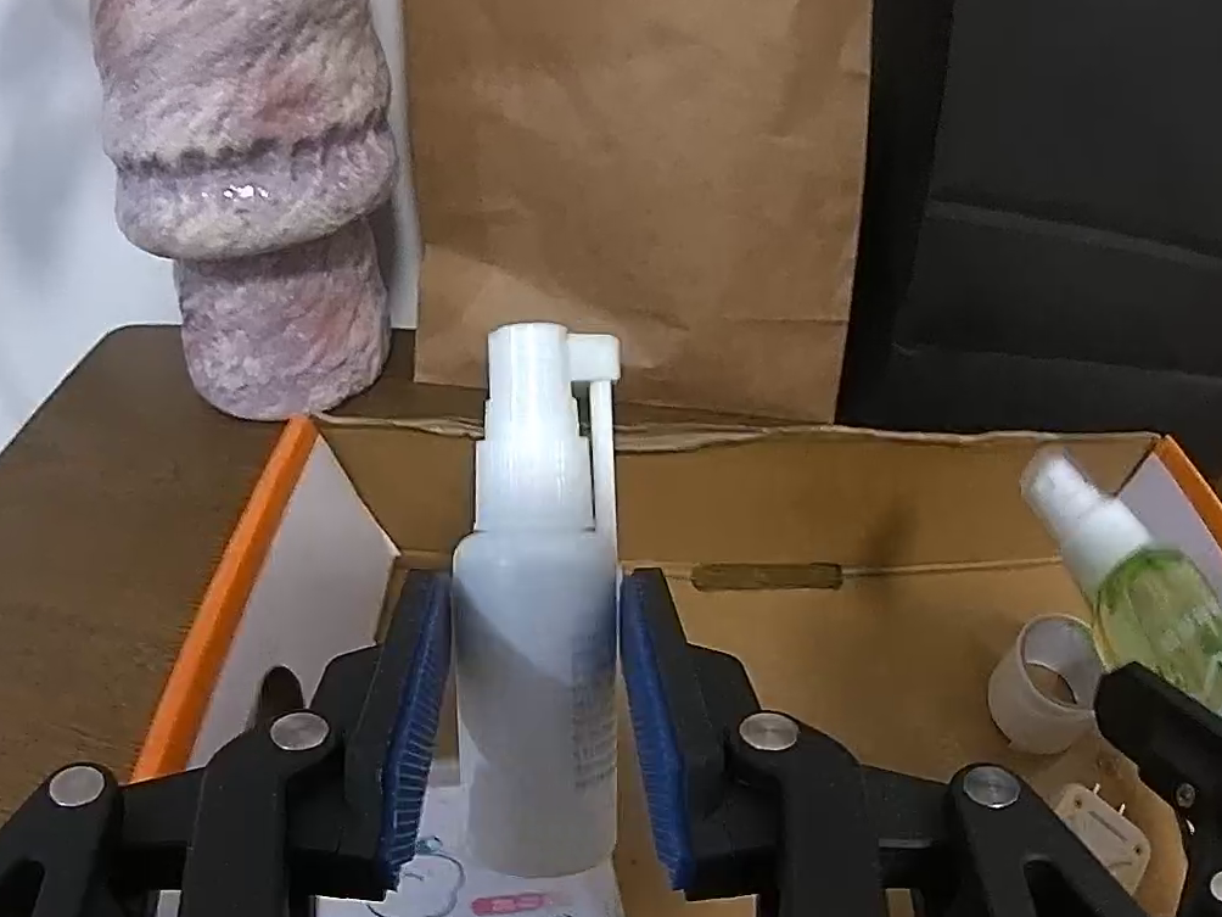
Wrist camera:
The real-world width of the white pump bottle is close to 2.4 cm.
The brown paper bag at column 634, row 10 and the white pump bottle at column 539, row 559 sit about 24.3 cm from each other.
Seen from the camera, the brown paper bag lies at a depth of 26.8 cm.
